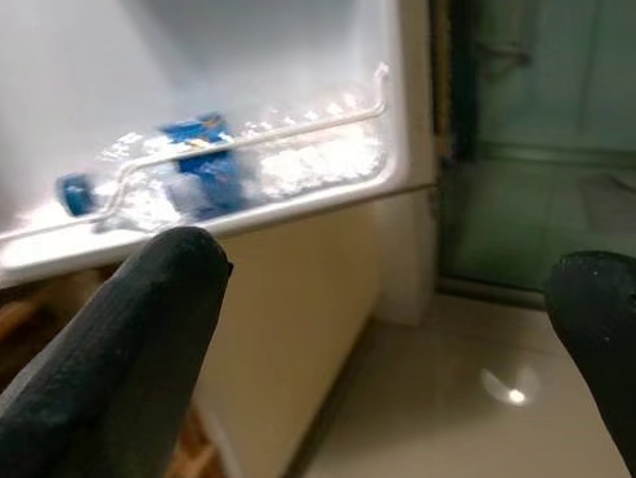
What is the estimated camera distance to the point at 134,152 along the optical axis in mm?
412

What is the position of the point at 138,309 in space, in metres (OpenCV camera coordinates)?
(-0.024, 0.009, 0.072)

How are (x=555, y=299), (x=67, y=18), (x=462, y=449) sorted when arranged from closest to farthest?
(x=555, y=299) → (x=67, y=18) → (x=462, y=449)

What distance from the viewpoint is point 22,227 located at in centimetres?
43.3

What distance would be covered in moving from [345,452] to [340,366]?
15.1cm

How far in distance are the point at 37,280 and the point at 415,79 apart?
31.8 centimetres

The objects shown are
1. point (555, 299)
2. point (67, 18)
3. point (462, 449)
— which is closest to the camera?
point (555, 299)

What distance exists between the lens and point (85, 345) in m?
0.066

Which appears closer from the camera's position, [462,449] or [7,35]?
[7,35]

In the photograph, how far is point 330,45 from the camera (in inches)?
14.06

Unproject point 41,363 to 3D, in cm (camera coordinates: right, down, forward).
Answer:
(-3.3, 1.5, 6.5)

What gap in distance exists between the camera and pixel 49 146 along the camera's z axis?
1.340ft

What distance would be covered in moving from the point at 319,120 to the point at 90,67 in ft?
0.550

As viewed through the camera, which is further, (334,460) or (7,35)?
(334,460)

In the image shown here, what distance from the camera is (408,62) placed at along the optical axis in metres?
0.333

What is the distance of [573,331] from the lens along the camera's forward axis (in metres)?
0.090

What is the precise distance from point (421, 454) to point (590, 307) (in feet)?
3.033

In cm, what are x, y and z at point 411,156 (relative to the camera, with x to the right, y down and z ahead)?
(6.6, -5.8, 36.4)

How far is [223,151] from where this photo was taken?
34.8 cm

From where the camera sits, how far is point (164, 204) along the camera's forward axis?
1.222 ft

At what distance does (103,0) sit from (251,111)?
121 millimetres

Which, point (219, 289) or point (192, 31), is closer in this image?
point (219, 289)

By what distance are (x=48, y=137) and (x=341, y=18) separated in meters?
0.238
